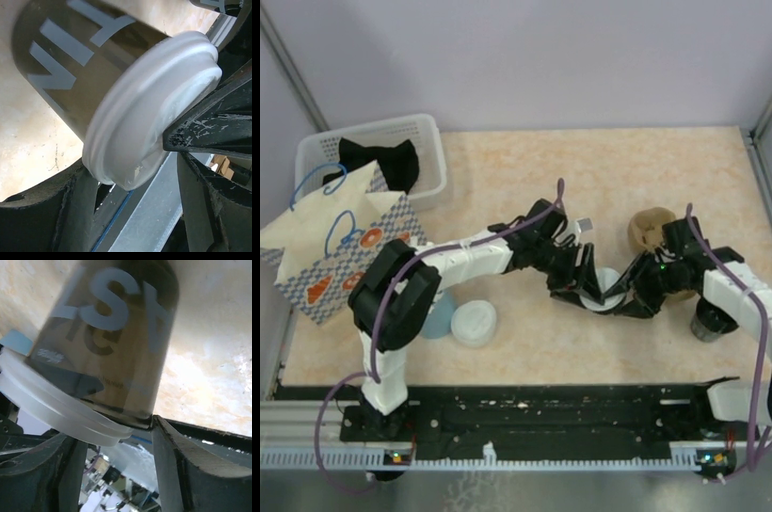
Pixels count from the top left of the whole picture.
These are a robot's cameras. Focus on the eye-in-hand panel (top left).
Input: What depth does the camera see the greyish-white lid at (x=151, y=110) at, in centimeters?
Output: It's roughly 9.7 centimeters from the lens.
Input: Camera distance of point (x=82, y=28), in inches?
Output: The depth is 4.6 inches.
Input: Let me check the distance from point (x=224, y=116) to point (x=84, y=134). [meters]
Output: Close to 0.071 meters.
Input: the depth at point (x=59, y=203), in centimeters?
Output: It's about 7.3 centimeters away.
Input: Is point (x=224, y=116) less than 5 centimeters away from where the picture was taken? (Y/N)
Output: N
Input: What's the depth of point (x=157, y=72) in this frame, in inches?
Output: Somewhere near 3.7 inches.
